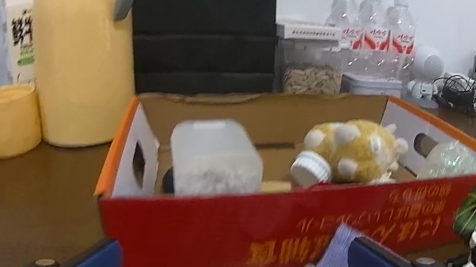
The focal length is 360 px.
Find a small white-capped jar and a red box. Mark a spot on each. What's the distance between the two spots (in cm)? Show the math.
Small white-capped jar: pixel (309, 168), depth: about 32.0 cm
Red box: pixel (285, 215), depth: about 20.9 cm
Gap across the image: about 4.4 cm
Depth gap = 32.0 - 20.9 = 11.1 cm
Total distance = sqrt(gap across the image^2 + depth gap^2) = sqrt(4.4^2 + 11.1^2) = 11.9 cm
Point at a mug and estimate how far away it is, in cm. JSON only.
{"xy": [4, 120], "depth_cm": 37.7}
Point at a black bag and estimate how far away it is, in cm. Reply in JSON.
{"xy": [206, 2], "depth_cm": 52.5}
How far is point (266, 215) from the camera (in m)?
0.207
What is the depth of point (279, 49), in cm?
57.8
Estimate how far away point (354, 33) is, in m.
0.632
